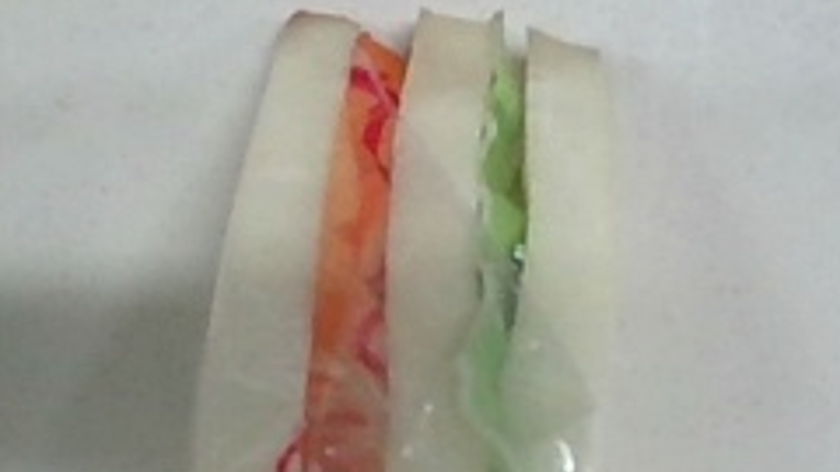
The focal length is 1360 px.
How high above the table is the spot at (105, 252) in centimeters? 0.0
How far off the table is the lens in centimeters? 21.5
